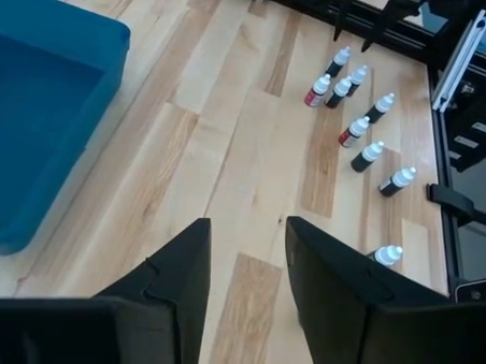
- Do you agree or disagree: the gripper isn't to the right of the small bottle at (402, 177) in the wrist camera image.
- agree
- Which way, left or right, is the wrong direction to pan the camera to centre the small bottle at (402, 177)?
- left
